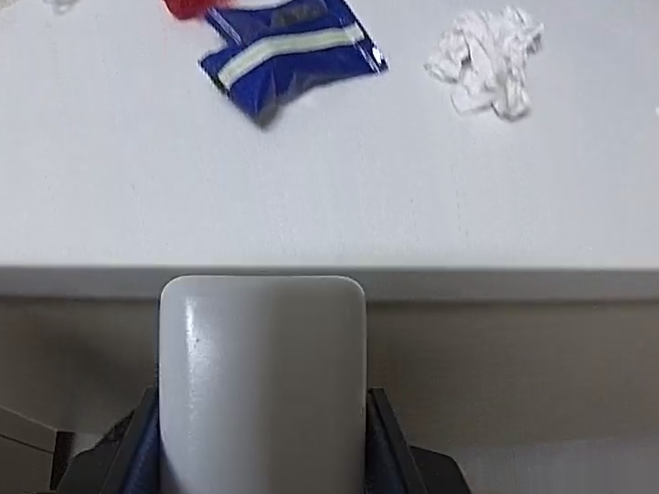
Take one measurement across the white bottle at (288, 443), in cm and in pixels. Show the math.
Physical size ≈ 3.8 cm
Opposite edges: (162, 443), (364, 443)
Size in pixels = 364 − 162 = 202 px
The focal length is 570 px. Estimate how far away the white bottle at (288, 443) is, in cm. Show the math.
Distance from the camera = focal length × physical size / size in pixels = 570 × 3.8 / 202 = 10.7 cm
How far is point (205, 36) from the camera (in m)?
0.316
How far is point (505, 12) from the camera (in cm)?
27.2
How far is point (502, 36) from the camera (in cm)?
27.0
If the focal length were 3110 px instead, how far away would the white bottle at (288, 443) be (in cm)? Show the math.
Distance from the camera = focal length × physical size / size in pixels = 3110 × 3.8 / 202 = 58.5 cm
